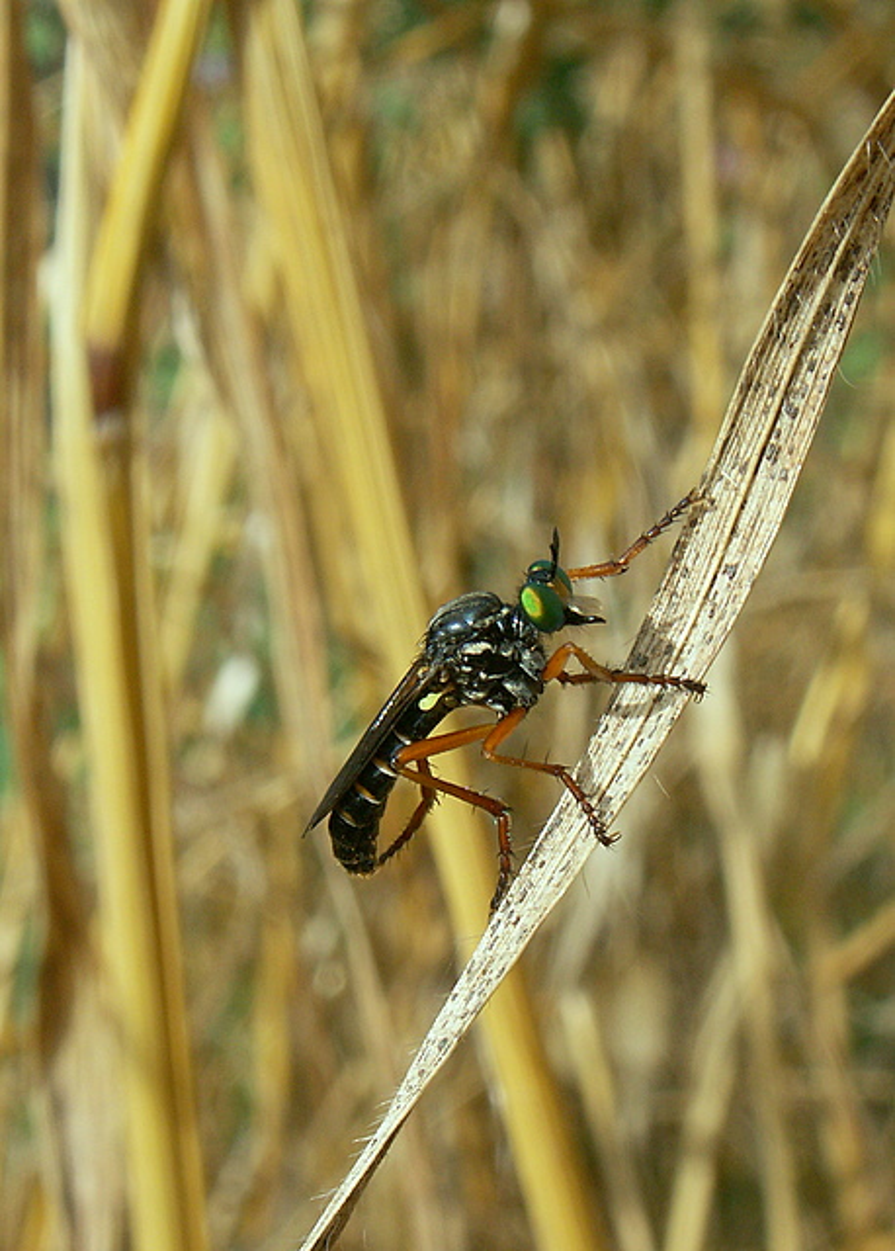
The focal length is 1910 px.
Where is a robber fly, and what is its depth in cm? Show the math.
Location: (485, 679)
Edge pixels: (337, 855), (688, 495)
Size in pixels = √((688 - 337)² + (855 - 495)²) = 503 px
Actual size ≈ 1.9 cm
Depth = focal length · actual size / size in pixels = 1910 · 1.9 / 503 = 7.2 cm
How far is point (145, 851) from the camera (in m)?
0.056
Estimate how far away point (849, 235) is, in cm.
4.9
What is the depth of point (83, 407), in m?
0.056
